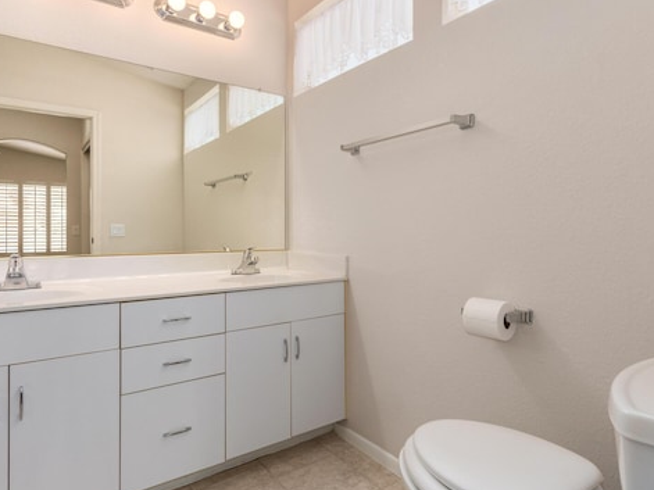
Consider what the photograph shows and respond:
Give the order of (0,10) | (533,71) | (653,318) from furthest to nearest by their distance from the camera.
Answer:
(0,10) → (533,71) → (653,318)

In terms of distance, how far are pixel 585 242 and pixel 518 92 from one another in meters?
0.51

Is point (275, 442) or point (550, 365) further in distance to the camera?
point (275, 442)

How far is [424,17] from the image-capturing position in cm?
159

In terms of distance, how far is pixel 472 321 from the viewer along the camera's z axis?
1326 millimetres

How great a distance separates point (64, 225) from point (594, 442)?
2089 mm

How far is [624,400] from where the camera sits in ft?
2.18

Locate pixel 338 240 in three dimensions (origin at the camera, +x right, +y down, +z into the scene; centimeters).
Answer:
(5, -2, 206)

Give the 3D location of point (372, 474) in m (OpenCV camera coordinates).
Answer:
(0.19, 0.98, 1.80)

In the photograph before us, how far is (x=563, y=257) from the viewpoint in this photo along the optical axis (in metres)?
1.23

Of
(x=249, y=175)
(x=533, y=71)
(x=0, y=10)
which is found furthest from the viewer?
(x=249, y=175)

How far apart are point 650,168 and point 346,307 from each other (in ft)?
4.33

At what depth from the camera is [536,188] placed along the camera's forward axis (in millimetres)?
1273

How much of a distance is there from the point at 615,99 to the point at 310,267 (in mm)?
1516

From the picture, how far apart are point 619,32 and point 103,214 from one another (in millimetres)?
2028

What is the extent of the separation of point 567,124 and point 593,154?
0.12 metres

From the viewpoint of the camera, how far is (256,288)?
1722 millimetres

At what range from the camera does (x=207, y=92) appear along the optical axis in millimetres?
2145

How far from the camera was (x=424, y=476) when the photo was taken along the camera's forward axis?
958 mm

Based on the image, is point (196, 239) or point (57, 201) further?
point (196, 239)

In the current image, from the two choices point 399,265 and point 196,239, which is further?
point 196,239

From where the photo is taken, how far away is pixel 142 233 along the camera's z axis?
1982 millimetres

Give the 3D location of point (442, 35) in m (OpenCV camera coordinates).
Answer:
(0.43, -0.79, 1.53)
